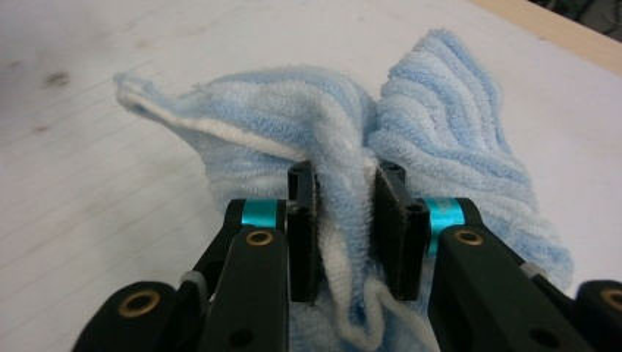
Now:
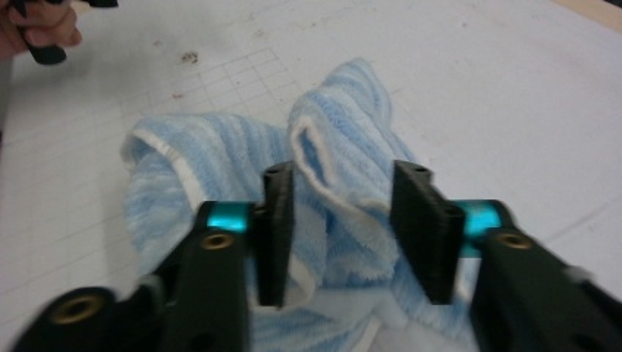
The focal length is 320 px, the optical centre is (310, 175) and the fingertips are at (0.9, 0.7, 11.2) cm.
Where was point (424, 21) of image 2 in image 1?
[320, 17]
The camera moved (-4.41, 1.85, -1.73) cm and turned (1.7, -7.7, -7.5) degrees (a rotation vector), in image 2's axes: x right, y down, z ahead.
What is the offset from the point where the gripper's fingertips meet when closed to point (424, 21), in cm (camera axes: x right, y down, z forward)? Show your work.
Same point in image 1: (320, 17)
Lens distortion: small
Corrected for the turn = (320, 17) rotated by (-1.7, 7.7, 7.5) degrees = (383, 31)
Disparity in x = 383 - 424 = -41 px
Pixels from centre = 383 - 310 = 73 px
Depth = (focal length * move right - pixels from centre * move ahead) / disparity = (320 * (-4.41) - 73 * (-1.73)) / (-41) = (-1411.2 - (-126.29)) / (-41) = -1284.91 / (-41) = 31.3 cm
Right of the camera ≈ 11.2 cm
Down from the camera ≈ -15.2 cm
Offset = (right, down, depth) - fingertips = (11.2, -15.2, 31.3) - (0.9, 0.7, 11.2) = (10.3, -15.9, 20.1) cm
If I closed now, would that point be between the fingertips? no
